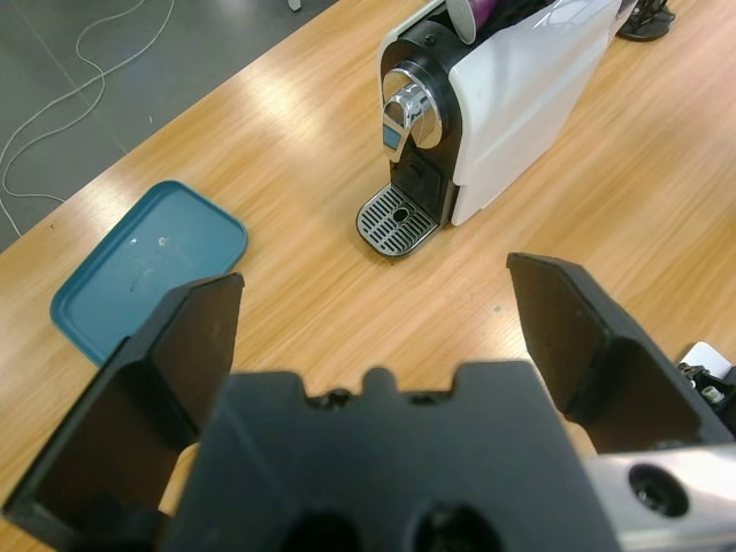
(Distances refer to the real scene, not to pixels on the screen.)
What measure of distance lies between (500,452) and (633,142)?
1.814 ft

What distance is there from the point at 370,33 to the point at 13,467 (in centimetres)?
75.1

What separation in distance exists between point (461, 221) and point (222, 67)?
1684 mm

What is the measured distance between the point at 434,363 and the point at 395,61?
0.287 metres

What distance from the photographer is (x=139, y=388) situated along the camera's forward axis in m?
0.072

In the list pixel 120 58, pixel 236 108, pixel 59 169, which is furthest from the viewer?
pixel 120 58

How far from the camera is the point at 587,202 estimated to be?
42.1 cm

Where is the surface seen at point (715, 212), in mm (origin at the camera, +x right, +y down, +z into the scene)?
(413, -104, 404)

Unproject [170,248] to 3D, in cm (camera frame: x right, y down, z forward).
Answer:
(-26.8, -6.4, 44.5)

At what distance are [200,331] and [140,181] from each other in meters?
0.512

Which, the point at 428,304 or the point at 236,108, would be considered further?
the point at 236,108

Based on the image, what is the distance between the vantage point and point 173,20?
165.6 centimetres

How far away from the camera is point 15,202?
143.4 centimetres

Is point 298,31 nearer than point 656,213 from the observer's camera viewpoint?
No

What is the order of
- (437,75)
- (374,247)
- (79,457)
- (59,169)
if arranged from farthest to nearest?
(59,169), (374,247), (437,75), (79,457)

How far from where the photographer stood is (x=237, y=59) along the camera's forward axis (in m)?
1.546

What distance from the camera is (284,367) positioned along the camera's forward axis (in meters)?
0.396

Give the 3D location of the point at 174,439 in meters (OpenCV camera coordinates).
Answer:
(-0.048, 0.034, 0.082)

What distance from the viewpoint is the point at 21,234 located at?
138.9 centimetres

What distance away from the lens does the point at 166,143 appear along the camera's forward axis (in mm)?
494

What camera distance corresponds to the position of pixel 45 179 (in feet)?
4.767

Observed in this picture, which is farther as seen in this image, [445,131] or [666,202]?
[666,202]

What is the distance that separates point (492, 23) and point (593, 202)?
28.0 centimetres
